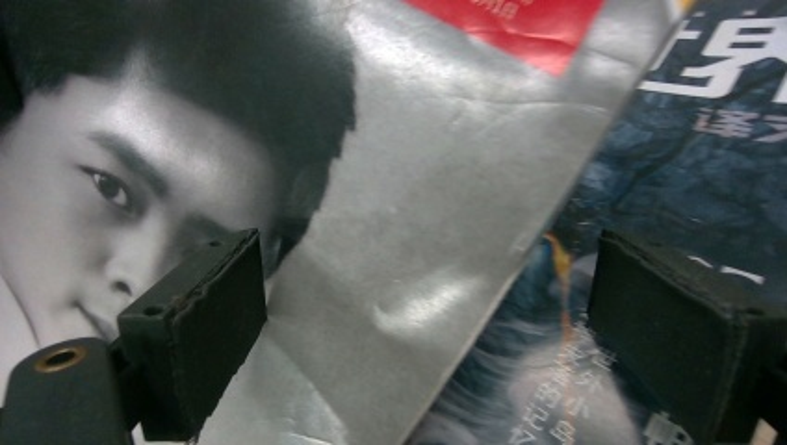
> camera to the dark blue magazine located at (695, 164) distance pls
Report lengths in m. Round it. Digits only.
0.11
